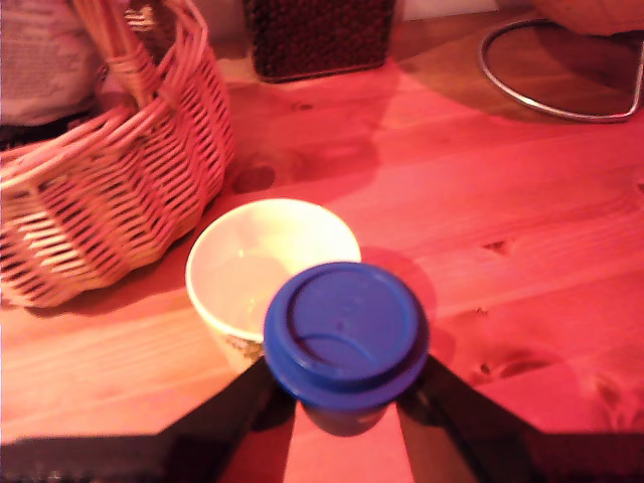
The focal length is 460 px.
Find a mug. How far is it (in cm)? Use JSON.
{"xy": [243, 266], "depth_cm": 25.6}
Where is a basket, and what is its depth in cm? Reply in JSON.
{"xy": [90, 191], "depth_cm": 22.3}
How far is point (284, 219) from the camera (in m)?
0.245
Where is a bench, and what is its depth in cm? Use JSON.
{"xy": [524, 201], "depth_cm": 35.1}
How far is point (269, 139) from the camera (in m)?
0.390
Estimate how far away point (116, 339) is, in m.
0.275
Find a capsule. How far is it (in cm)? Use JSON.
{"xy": [344, 337], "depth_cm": 9.0}
